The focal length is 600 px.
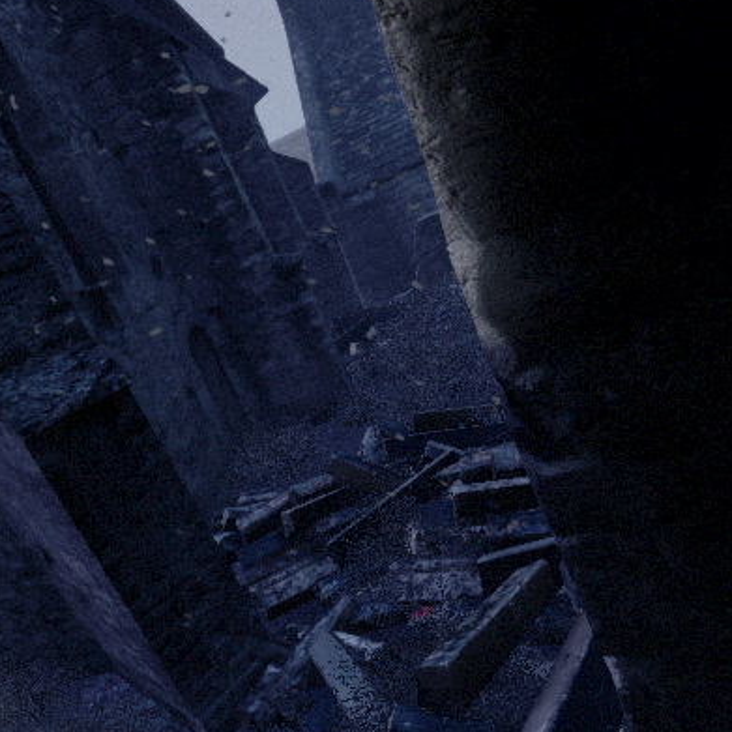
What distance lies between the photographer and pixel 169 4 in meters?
11.4

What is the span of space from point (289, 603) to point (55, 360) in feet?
8.03

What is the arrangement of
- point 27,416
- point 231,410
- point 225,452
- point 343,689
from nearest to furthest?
1. point 27,416
2. point 343,689
3. point 225,452
4. point 231,410

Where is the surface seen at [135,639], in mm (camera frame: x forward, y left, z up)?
(3198, 1321, -1570)

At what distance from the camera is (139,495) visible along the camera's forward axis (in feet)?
10.2

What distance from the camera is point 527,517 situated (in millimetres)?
3731

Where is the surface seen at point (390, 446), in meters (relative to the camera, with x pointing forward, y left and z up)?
(5.06, -0.19, -0.70)

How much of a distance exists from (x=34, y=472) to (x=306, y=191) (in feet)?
45.3

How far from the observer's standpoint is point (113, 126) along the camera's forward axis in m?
7.34

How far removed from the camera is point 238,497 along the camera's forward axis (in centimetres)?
681

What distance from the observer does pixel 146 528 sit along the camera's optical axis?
311 cm

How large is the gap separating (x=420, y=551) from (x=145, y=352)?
3.69m

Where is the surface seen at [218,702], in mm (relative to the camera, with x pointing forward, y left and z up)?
(3237, 857, -1955)

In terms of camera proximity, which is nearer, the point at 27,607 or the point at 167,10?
the point at 27,607

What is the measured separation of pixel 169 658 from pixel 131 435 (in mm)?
1249

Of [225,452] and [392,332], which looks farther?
[392,332]

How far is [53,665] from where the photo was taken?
4.45 m

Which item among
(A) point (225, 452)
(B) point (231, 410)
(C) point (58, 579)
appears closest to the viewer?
(C) point (58, 579)

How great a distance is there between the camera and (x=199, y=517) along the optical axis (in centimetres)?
332

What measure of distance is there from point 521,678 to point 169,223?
672 cm

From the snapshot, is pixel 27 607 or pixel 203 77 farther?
pixel 203 77

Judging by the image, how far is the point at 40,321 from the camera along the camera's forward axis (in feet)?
10.0

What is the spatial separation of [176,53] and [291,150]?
39729 mm
